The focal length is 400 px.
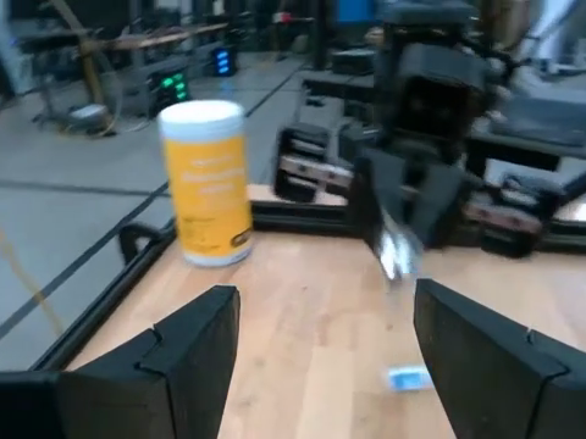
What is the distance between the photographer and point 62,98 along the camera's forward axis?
428.2cm

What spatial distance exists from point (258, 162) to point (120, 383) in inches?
122.42

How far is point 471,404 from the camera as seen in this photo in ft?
0.255

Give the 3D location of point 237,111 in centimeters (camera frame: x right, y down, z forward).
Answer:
(-7.1, -13.8, 50.4)

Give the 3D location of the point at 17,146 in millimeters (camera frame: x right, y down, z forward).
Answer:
(-2714, -717, 3837)

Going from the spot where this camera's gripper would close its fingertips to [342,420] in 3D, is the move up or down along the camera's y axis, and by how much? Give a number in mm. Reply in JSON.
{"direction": "down", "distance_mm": 161}

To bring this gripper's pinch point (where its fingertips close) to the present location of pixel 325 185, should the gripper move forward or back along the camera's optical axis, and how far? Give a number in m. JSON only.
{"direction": "forward", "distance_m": 0.168}

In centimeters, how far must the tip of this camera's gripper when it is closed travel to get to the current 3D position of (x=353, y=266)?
45.7

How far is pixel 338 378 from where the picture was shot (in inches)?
15.49

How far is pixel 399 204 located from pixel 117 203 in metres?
2.792

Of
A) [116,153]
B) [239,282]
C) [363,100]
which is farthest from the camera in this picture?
[116,153]

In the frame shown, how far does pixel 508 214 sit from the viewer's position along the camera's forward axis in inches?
9.96

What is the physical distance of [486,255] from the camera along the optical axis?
1.880 ft

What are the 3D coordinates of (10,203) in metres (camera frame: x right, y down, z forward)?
(-1.997, -0.117, 2.746)

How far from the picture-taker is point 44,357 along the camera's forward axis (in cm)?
40.4

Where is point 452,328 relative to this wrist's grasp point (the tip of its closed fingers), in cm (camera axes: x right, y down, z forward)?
(2.5, 0.3, -2.5)

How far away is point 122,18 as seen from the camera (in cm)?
399.3

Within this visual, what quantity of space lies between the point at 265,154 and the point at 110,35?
2.210m

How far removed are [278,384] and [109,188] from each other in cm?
289.9

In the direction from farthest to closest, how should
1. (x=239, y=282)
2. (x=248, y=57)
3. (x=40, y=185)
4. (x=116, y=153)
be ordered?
1. (x=248, y=57)
2. (x=116, y=153)
3. (x=40, y=185)
4. (x=239, y=282)

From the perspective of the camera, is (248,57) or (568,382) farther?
(248,57)

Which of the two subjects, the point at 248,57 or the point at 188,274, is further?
the point at 248,57

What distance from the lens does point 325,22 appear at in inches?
42.50

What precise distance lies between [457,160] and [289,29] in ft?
19.287

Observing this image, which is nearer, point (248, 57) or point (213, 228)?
point (213, 228)

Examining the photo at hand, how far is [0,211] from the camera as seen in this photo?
2.635 m

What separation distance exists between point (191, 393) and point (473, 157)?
3.126 ft
